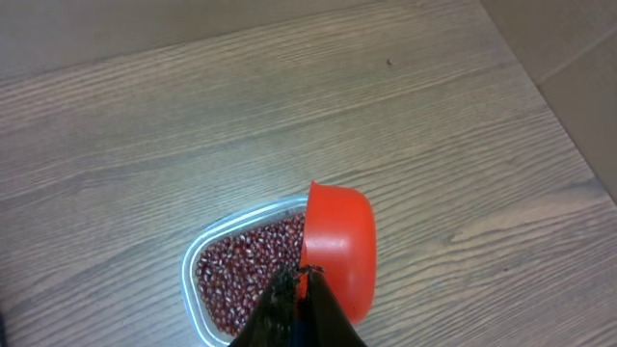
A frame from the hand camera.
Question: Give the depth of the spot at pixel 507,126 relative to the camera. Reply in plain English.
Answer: The spot at pixel 507,126 sits 0.451 meters from the camera.

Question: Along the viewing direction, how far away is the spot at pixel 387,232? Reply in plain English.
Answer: The camera depth at the spot at pixel 387,232 is 0.381 meters.

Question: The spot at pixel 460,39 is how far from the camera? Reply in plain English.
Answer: The distance from the camera to the spot at pixel 460,39 comes out to 0.494 meters.

